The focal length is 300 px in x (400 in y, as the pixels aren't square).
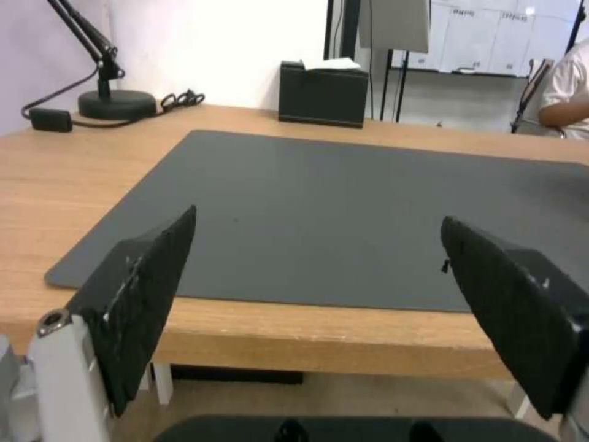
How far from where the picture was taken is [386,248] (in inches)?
11.41

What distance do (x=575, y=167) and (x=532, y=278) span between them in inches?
27.24

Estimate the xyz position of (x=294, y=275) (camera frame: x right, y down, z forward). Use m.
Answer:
(0.000, 0.033, 0.251)

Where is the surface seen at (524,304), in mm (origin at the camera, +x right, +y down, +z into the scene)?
(64, 17, 82)

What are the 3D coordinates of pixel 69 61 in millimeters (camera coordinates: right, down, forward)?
(-545, -294, 710)

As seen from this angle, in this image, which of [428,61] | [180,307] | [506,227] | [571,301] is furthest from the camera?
[428,61]

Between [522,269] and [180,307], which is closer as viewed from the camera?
[522,269]

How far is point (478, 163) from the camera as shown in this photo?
53.4cm

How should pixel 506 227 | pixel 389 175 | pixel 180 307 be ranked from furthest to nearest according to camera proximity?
pixel 389 175 > pixel 506 227 > pixel 180 307

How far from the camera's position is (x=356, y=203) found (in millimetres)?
360

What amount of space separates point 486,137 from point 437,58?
2.263 m

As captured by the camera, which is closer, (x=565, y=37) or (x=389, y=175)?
(x=389, y=175)

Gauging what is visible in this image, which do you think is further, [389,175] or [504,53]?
[504,53]

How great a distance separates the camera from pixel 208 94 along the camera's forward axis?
2.565ft

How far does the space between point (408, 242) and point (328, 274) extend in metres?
0.098

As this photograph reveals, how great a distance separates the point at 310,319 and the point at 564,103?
2.156 meters

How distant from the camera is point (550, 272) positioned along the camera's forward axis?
83 millimetres

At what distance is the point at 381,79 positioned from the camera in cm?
276.0

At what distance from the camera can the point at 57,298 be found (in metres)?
0.202

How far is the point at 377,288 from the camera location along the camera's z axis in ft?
0.812

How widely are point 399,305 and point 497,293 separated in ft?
0.487

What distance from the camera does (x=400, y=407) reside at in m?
1.137

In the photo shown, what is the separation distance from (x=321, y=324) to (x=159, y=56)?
2.431 ft
